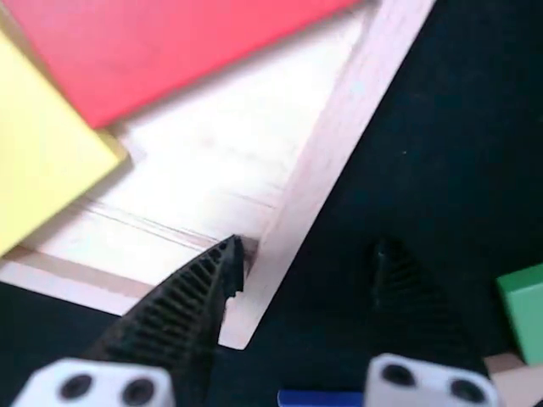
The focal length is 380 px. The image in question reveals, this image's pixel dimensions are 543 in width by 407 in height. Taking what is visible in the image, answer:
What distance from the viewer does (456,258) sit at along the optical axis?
11.7 centimetres

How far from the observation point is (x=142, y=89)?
0.092 m

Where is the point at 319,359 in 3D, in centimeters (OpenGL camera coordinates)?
(2.0, -6.0, -14.3)

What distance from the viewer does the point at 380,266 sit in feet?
0.341

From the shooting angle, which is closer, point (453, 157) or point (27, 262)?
point (453, 157)

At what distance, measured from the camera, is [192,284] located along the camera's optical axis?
0.103 m

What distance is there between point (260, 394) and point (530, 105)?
136 millimetres

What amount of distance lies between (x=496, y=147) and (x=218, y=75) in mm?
73

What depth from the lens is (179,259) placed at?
0.124 metres

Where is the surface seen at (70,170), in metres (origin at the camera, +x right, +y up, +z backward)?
(-0.051, 0.007, -0.102)

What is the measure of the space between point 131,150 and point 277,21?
52mm

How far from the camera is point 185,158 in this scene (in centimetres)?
10.7

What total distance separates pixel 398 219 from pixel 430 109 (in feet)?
0.106

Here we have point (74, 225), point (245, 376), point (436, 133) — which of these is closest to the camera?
point (436, 133)

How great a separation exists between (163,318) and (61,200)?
0.045m

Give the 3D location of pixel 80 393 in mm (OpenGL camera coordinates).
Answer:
(-35, -37, -72)

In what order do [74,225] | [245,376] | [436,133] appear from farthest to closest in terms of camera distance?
1. [245,376]
2. [74,225]
3. [436,133]

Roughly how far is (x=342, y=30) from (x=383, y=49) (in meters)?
0.010

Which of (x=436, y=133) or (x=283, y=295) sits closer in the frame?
(x=436, y=133)

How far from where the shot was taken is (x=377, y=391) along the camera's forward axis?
0.227ft

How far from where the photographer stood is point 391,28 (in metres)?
0.086

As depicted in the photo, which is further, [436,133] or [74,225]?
[74,225]

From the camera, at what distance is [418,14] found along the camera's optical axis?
84 millimetres
